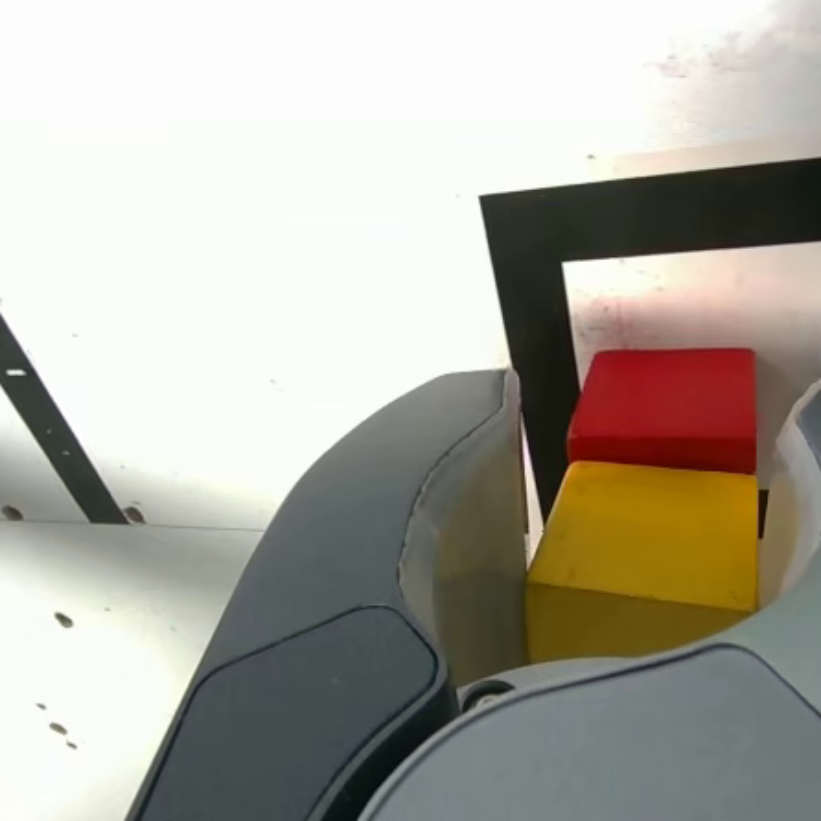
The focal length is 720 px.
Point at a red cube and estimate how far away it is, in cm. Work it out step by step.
Pixel: (667, 411)
Edges: (575, 411), (755, 411)
Size in pixels = 755 − 575 = 180 px
True size ≈ 4.0 cm
Depth = focal length × true size / size in pixels = 720 × 4.0 / 180 = 16.0 cm
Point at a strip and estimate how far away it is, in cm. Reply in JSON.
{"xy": [6, 376], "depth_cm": 24.9}
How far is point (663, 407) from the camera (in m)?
0.16
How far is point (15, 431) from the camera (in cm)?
26.5
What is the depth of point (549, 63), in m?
0.15
